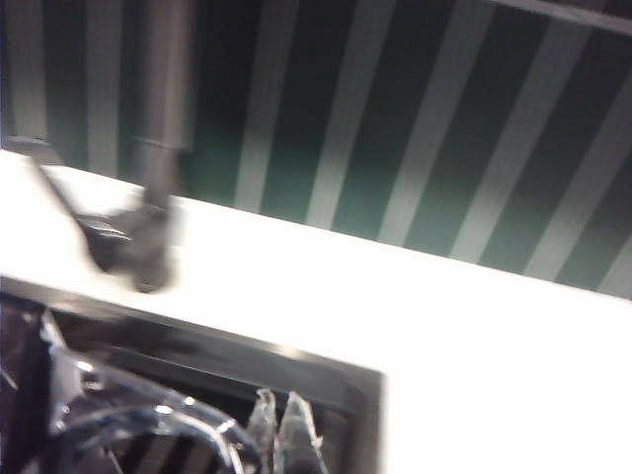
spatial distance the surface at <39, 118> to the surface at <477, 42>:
16.6 in
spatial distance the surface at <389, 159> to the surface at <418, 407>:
8.6 in
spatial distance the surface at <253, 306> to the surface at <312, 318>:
2.3 in
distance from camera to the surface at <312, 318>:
17.0 in
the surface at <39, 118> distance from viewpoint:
17.8 in
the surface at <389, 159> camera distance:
16.7 in
